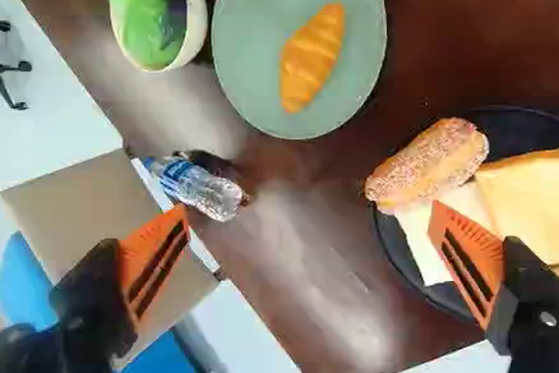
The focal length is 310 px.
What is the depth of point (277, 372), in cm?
167.5
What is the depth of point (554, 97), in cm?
30.2
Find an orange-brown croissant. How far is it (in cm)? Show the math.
Position in the image: (312, 58)
Edges: (281, 99), (342, 6)
Size in pixels = √((342 − 281)² + (99 − 6)²) = 111 px
Actual size ≈ 13.0 cm
Depth = focal length × actual size ÷ size in pixels = 310 × 13.0 ÷ 111 = 36.3 cm
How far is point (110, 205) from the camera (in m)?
0.791
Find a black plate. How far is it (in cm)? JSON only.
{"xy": [395, 261], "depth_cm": 39.6}
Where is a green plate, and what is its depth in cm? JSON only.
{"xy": [250, 22], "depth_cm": 42.4}
